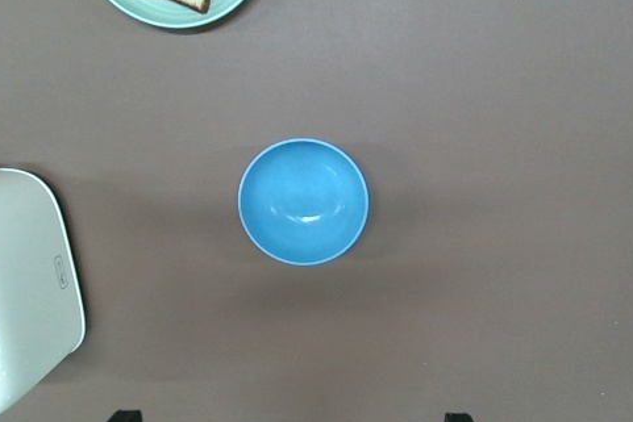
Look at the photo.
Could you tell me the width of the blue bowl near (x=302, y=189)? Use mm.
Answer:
~135mm
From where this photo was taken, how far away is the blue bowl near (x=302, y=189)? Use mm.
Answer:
~560mm
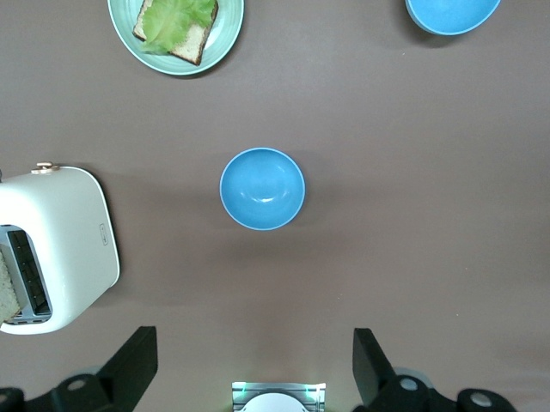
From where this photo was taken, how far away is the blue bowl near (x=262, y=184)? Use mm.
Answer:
~562mm
